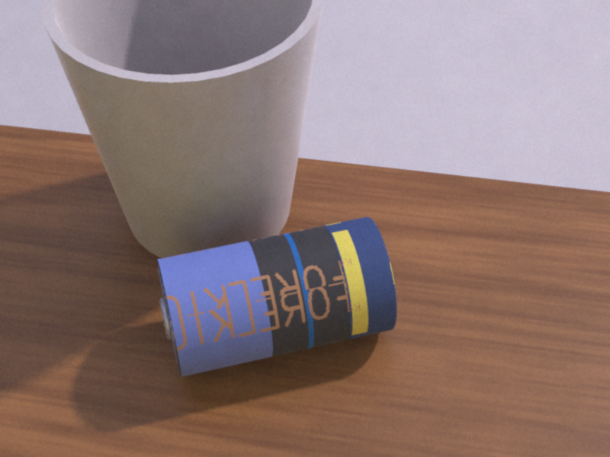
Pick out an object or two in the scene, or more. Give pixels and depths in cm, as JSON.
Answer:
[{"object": "cup", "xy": [195, 126], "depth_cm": 26.9}]

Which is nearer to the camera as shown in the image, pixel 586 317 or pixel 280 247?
pixel 280 247

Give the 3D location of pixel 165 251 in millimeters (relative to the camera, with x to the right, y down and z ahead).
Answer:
(-43, 7, 320)

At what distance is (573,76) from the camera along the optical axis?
38.4cm

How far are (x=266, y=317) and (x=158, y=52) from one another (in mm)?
100

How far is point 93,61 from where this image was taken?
10.30 inches

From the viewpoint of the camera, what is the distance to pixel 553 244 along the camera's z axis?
326mm

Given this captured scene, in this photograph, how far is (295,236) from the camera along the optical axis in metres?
0.288

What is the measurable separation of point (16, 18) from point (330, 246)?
0.200 m

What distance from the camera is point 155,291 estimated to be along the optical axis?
0.316 metres

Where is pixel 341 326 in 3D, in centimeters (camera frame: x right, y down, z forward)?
(1.0, 2.7, 28.3)

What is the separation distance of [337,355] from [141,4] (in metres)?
0.120

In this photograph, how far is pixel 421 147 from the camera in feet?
1.179

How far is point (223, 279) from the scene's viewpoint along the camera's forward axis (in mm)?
276

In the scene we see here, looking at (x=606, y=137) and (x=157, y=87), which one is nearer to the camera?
(x=157, y=87)

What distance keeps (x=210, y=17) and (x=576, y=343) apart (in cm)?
14.7

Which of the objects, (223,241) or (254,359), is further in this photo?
(223,241)

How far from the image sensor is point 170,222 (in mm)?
305
